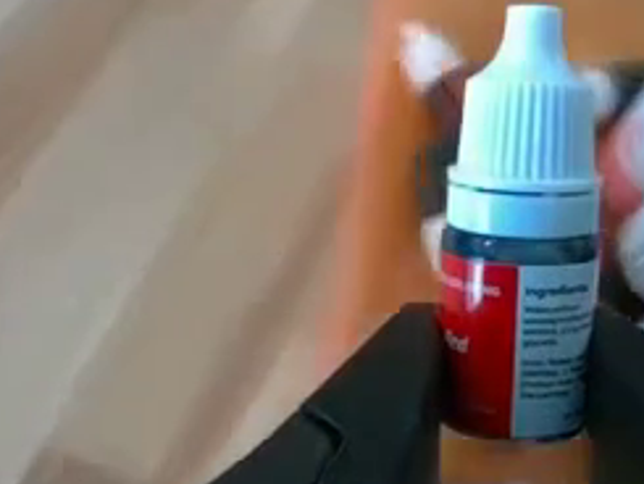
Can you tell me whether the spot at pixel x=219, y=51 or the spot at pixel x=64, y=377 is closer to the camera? Pretty sure it's the spot at pixel x=64, y=377.
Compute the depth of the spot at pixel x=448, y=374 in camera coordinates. 9.6 centimetres or so.
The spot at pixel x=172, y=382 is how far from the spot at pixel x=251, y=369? Just about 2.0 centimetres.
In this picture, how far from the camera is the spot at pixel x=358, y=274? Approximately 24.8 centimetres.
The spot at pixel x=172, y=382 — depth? Roughly 23.2 centimetres.
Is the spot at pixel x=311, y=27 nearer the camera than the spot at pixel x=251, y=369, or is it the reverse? The spot at pixel x=251, y=369 is closer.
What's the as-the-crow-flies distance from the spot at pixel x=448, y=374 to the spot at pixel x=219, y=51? Approximately 20.2 centimetres.
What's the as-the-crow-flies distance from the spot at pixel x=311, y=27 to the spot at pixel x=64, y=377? About 13.4 centimetres.
